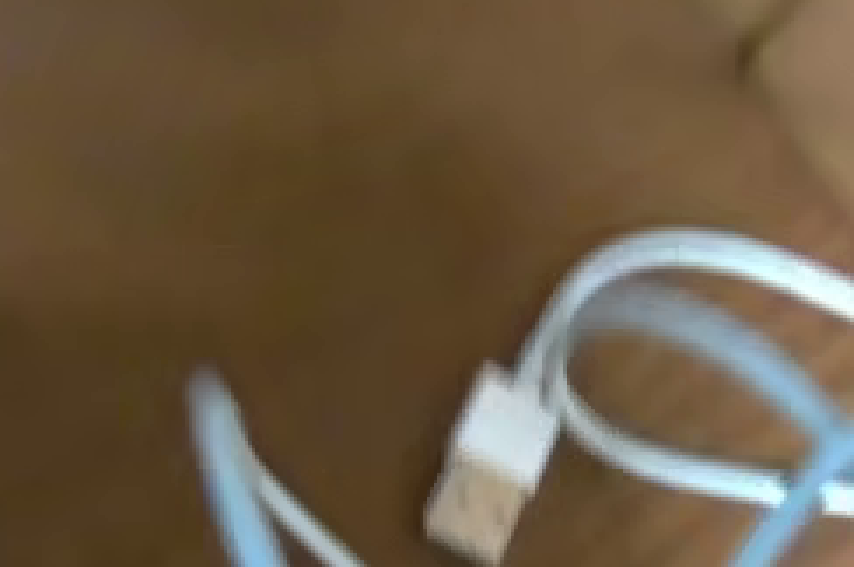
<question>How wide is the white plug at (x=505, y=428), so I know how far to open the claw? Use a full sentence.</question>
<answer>For the white plug at (x=505, y=428), the width is 1.3 cm.</answer>
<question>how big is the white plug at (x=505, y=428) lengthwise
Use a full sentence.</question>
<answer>Physically, the white plug at (x=505, y=428) is about 2.6 cm in length.</answer>
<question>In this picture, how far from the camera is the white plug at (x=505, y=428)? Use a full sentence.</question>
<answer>In this image, the depth of the white plug at (x=505, y=428) is roughly 16.5 cm.</answer>
